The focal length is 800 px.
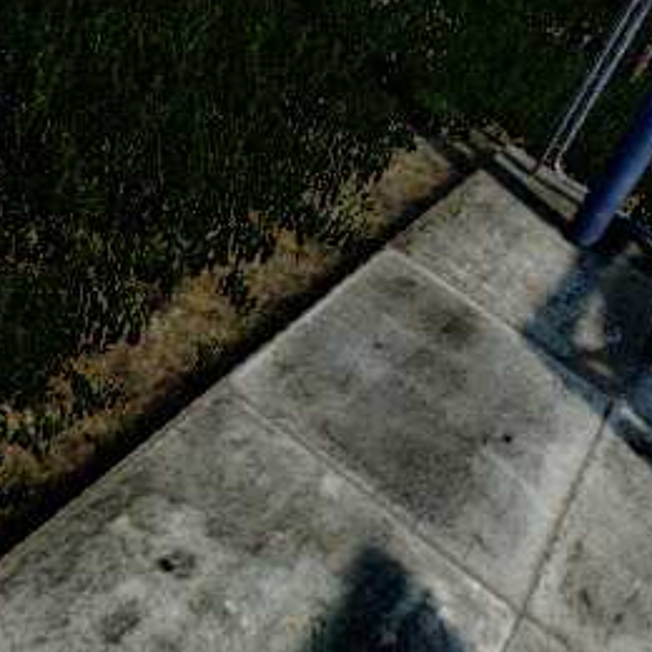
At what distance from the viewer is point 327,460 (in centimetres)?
447

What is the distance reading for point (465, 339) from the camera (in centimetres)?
554

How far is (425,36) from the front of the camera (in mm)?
9087

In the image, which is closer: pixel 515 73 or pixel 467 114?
pixel 467 114

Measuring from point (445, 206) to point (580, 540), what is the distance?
3048 millimetres

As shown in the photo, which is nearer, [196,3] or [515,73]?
[196,3]

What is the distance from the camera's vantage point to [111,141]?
5490mm

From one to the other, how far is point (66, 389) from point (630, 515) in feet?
10.9

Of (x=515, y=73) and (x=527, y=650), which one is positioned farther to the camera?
(x=515, y=73)

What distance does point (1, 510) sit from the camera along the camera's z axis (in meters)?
3.95

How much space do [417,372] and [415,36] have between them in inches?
215

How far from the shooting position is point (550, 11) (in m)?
11.8

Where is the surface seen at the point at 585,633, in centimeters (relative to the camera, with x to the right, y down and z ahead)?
(134, 152, 423)

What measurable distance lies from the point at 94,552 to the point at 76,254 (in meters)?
2.10

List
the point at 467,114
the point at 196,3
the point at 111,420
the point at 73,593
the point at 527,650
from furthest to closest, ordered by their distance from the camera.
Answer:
the point at 467,114, the point at 196,3, the point at 111,420, the point at 527,650, the point at 73,593

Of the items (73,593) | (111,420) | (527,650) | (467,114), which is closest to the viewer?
(73,593)

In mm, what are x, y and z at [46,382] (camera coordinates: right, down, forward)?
(-1439, 252, 4472)

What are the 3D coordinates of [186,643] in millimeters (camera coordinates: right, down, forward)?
(-545, 1267, 3609)

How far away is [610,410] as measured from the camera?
217 inches

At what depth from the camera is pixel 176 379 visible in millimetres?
4762

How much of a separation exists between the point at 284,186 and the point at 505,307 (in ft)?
6.23

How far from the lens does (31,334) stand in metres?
4.39

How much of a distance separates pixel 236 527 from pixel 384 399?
1.27 meters
